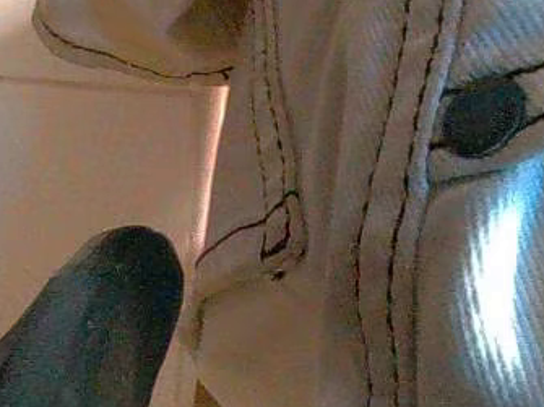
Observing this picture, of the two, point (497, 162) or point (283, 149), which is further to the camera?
point (283, 149)

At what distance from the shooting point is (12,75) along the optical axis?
280 millimetres

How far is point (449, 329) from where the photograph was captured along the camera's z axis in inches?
2.41

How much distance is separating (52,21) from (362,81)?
0.121 m

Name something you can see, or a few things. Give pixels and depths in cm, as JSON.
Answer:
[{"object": "dark button", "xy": [483, 114], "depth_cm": 6.1}]

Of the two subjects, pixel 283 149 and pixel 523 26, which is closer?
pixel 523 26

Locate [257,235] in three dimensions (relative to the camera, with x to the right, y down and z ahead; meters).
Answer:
(-0.003, 0.006, 0.116)

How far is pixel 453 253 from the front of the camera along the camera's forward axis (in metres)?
0.062

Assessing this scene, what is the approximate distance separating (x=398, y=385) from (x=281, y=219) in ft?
0.142

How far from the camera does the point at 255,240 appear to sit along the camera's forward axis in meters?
0.117

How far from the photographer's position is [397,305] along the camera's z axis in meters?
0.068

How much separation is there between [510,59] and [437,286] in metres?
0.022

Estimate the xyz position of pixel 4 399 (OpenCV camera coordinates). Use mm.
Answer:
(-25, 19, 63)

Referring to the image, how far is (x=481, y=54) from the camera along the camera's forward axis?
0.206ft

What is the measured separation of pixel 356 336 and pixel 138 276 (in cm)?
3.0

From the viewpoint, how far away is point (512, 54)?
0.061 metres

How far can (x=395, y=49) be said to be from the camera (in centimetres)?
7.0

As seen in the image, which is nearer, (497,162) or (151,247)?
(497,162)
